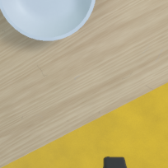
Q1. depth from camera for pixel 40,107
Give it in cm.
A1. 35.3 cm

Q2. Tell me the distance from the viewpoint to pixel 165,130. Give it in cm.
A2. 36.1 cm

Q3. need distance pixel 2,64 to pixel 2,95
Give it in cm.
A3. 3.2 cm

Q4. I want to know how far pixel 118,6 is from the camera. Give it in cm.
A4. 31.8 cm

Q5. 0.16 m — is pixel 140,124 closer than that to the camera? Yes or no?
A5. No

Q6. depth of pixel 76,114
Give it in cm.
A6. 35.5 cm

